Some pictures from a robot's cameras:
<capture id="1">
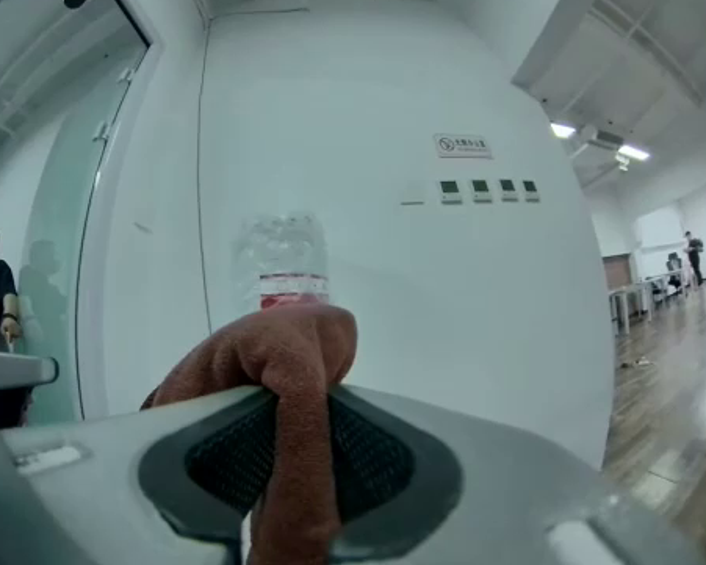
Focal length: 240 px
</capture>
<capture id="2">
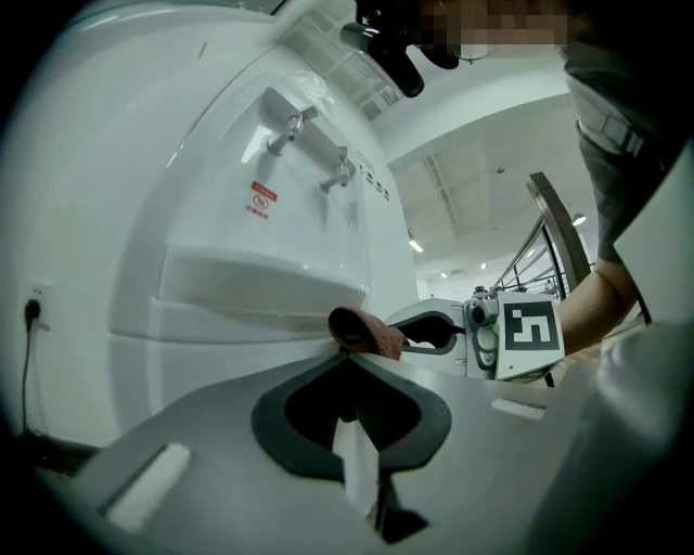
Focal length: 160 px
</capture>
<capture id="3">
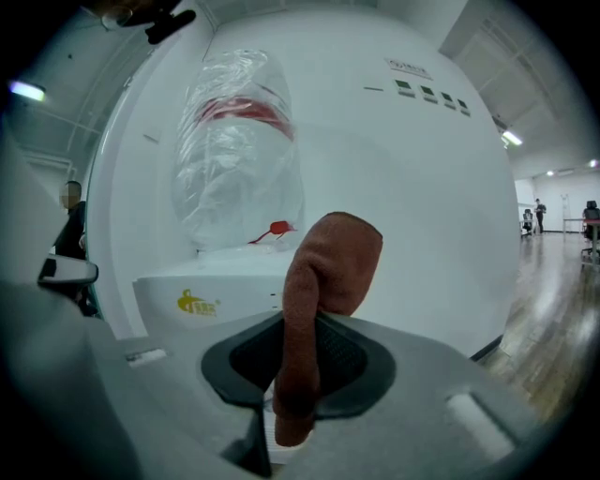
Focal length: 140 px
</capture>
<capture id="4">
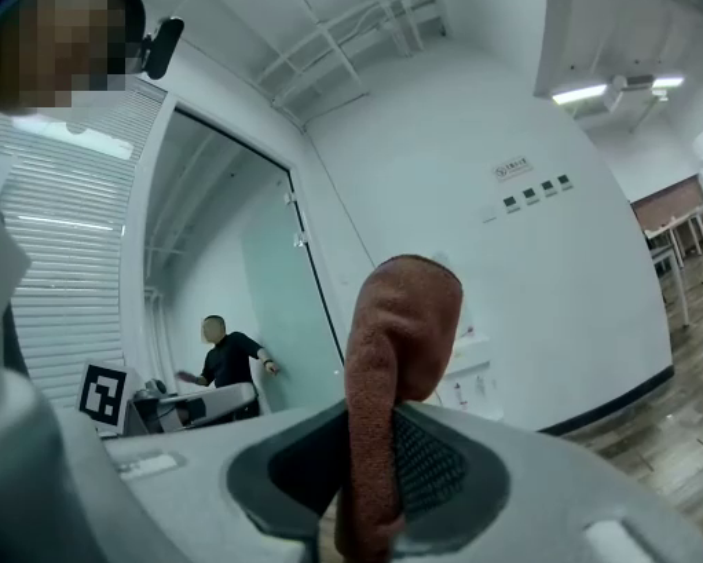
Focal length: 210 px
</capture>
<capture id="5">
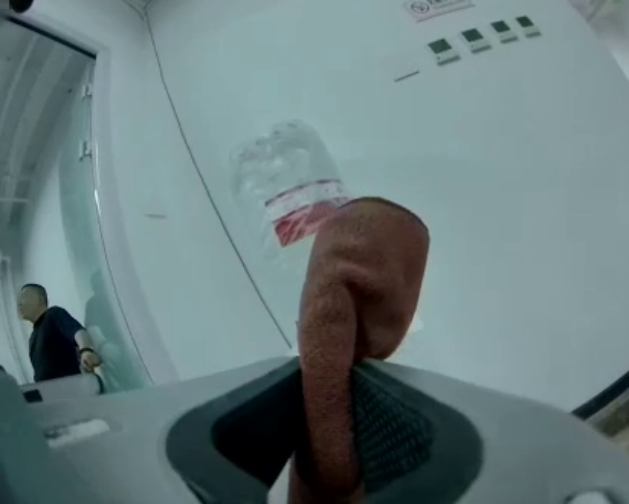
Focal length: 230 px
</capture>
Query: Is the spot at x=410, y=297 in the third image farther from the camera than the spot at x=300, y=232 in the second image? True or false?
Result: True.
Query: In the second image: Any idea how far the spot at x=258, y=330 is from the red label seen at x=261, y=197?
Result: ~0.148 metres.
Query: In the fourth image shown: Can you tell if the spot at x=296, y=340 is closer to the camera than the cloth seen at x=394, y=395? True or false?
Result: False.
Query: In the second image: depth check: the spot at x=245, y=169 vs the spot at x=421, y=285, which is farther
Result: The spot at x=421, y=285.
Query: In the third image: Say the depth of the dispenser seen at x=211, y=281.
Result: ~0.129 metres.
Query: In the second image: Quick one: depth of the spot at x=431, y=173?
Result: ~3.055 metres.
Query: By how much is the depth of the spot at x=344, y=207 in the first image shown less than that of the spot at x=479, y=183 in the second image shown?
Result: 2.285 metres.
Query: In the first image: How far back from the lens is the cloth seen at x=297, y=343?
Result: ~0.097 metres.
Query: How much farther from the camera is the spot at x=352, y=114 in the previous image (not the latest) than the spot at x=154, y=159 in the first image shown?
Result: 0.901 metres.
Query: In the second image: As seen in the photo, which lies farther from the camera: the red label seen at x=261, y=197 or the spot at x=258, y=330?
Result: The red label seen at x=261, y=197.
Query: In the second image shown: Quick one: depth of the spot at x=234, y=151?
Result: ~0.140 metres.
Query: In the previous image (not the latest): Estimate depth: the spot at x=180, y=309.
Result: ~3.072 metres.
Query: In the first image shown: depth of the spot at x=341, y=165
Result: ~0.811 metres.
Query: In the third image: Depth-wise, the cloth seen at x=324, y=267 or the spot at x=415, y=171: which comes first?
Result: The cloth seen at x=324, y=267.
